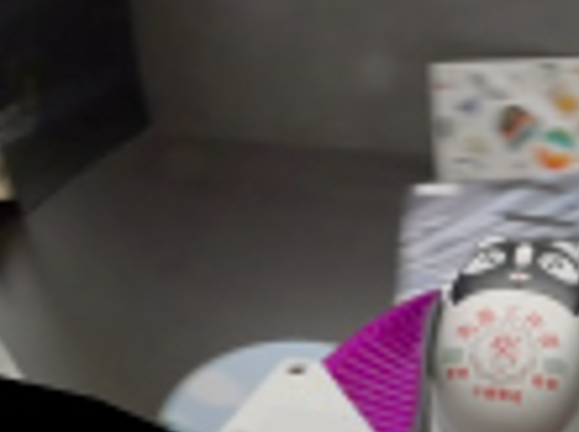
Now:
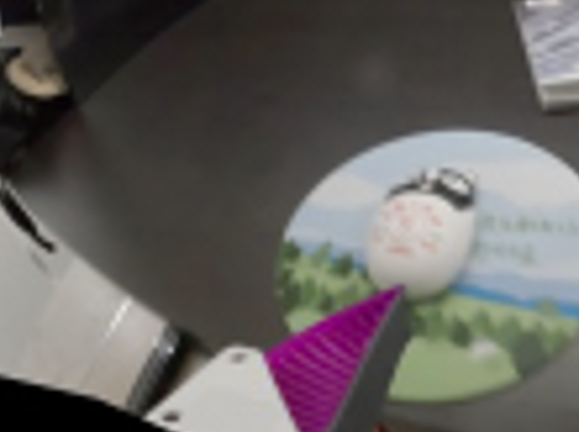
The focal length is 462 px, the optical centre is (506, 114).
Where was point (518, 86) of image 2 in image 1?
[389, 294]
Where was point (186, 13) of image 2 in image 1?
[122, 144]
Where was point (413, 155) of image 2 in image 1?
[273, 363]
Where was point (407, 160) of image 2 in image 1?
[268, 367]
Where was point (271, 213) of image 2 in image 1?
[154, 389]
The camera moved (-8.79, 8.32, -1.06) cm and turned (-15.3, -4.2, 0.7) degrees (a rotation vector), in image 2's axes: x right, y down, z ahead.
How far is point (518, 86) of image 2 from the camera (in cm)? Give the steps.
In image 1: (389, 294)
Lens distortion: too large to triangulate
Depth ≈ 44.5 cm
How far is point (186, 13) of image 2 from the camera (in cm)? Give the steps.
In image 1: (122, 144)
Lens distortion: too large to triangulate
Depth ≈ 75.6 cm
